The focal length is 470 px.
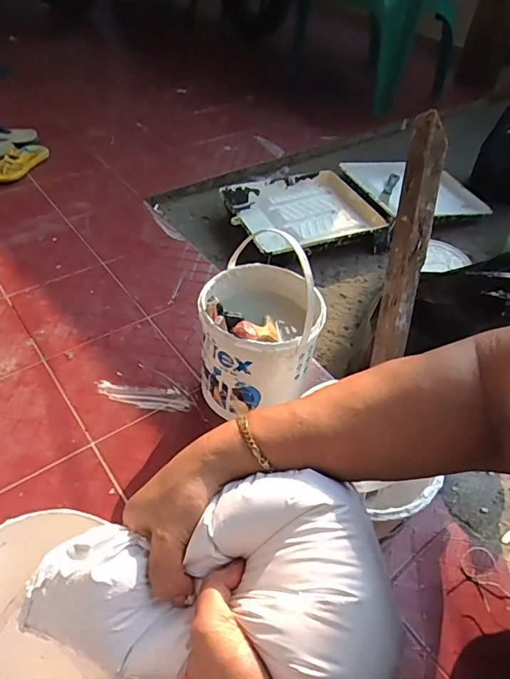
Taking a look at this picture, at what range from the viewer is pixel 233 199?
46.57 inches

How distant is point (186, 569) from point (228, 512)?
0.057 m

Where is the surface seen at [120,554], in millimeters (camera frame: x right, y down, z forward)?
(-96, 153, 335)

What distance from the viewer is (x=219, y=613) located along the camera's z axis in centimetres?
30.4

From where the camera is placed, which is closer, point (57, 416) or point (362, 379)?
point (362, 379)

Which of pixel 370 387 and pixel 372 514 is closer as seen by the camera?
pixel 370 387

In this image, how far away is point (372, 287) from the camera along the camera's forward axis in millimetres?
1055

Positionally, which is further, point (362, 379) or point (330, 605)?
point (362, 379)

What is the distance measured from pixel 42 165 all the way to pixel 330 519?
1.279 m

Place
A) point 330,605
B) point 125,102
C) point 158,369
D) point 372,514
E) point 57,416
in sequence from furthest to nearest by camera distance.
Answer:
point 125,102 → point 158,369 → point 57,416 → point 372,514 → point 330,605

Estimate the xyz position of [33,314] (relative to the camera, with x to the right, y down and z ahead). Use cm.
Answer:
(-41.3, -4.6, 87.3)

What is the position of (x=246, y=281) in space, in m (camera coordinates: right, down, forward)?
(-0.013, -0.090, 0.732)

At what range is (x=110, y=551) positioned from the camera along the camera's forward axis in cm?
33.4

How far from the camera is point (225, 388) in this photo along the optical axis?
700 millimetres

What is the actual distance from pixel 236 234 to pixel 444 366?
817 mm

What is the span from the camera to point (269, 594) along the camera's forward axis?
0.300m

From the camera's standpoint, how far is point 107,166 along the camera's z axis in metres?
1.270

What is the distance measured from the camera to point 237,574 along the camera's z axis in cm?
33.1

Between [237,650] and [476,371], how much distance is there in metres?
0.233

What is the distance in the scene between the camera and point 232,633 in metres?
0.294

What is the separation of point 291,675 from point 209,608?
64mm

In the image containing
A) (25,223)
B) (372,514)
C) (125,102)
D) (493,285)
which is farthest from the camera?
(125,102)

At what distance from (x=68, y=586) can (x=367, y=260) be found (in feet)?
3.106
